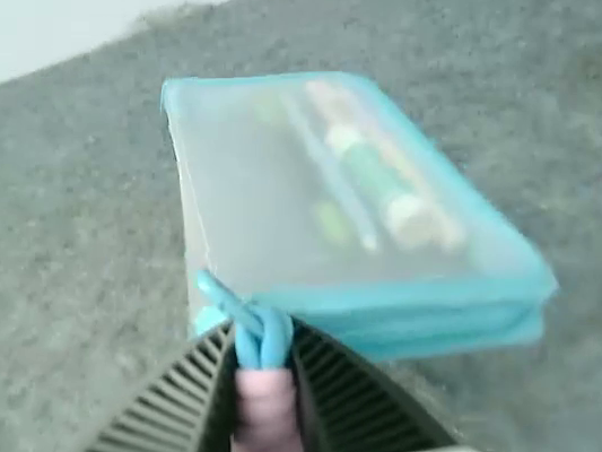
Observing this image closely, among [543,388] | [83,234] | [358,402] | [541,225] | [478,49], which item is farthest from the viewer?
[478,49]

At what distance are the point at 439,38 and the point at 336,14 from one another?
8.4cm

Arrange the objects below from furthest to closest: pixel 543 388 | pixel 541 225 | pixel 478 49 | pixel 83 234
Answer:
pixel 478 49, pixel 83 234, pixel 541 225, pixel 543 388

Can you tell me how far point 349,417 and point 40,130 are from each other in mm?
335

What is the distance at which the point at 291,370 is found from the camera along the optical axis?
0.369 ft

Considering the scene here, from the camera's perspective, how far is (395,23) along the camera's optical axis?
0.365 metres

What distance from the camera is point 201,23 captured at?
404 millimetres

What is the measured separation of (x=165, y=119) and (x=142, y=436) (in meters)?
0.279

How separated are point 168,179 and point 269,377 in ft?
0.690

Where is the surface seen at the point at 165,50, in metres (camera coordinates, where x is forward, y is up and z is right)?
(0.388, 0.132, -0.102)

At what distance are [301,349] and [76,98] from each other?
12.68 inches

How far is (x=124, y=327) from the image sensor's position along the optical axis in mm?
239

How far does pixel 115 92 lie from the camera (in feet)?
1.193

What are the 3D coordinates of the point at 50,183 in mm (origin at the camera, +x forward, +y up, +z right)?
(314, 26, -153)

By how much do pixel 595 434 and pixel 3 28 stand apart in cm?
43.2

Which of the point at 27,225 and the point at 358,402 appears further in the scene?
the point at 27,225

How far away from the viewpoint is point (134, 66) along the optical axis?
38.0 centimetres

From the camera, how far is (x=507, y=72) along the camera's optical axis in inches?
12.29

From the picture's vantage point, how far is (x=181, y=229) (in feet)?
0.893

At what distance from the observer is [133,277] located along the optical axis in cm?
25.7

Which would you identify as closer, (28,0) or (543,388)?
(543,388)

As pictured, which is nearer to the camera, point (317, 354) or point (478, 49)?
point (317, 354)

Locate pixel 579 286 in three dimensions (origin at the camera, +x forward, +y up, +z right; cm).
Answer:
(21.7, -2.6, 11.9)
